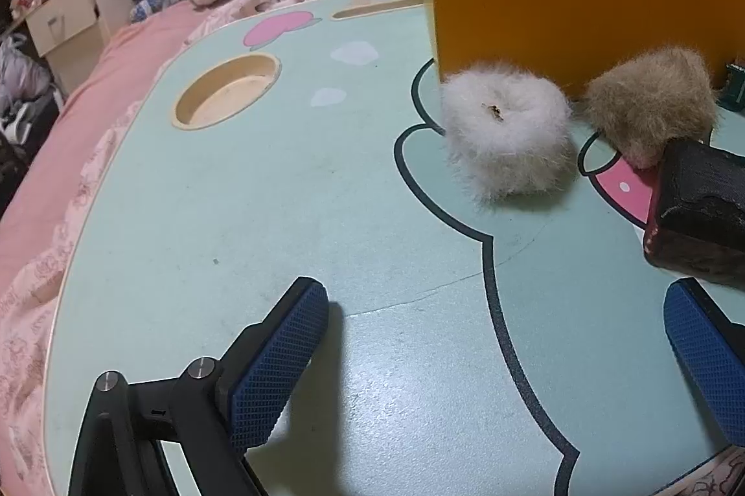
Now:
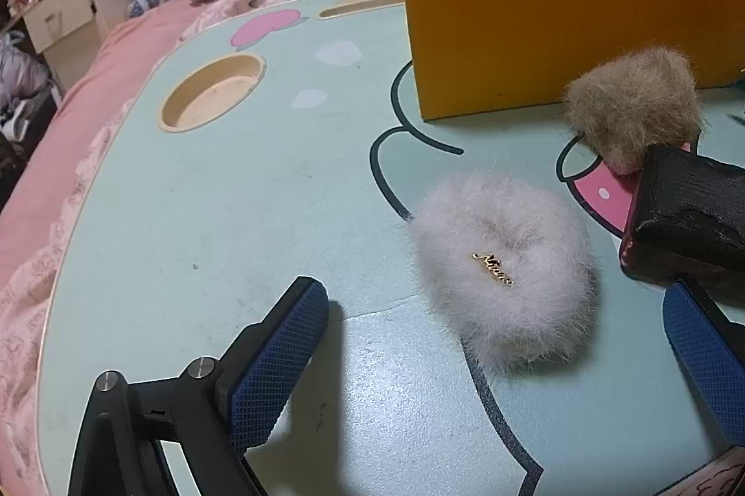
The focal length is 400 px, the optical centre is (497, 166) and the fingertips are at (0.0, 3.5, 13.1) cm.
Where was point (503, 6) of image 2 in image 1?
[524, 7]
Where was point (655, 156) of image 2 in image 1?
[675, 148]
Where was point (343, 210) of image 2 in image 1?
[369, 204]
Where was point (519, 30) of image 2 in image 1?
[539, 30]
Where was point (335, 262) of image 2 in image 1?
[362, 255]
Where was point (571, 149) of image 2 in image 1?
[591, 145]
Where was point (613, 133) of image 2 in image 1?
[633, 128]
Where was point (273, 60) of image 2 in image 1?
[288, 60]
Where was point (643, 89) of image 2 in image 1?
[662, 84]
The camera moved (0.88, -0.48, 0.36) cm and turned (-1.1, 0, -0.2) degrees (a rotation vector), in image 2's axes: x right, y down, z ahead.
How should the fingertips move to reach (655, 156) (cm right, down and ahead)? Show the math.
In image 1: (675, 148)
Lens distortion: too large to triangulate
Depth by eye ~ 11.7 cm
Right of the camera ~ 4.9 cm
Down from the camera ~ -0.3 cm
Offset = (right, down, depth) - fingertips = (4.9, -0.3, 11.7) - (0.0, 3.5, 13.1) = (4.9, -3.8, -1.4) cm
Between the fingers? no
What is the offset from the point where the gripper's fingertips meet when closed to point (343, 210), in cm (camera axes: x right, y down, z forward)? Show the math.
In image 1: (369, 204)
Lens distortion: too large to triangulate
Depth by eye ~ 13.6 cm
Right of the camera ~ -5.5 cm
Down from the camera ~ 1.6 cm
Offset = (right, down, depth) - fingertips = (-5.5, 1.6, 13.6) - (0.0, 3.5, 13.1) = (-5.5, -1.9, 0.5) cm
Between the fingers? no
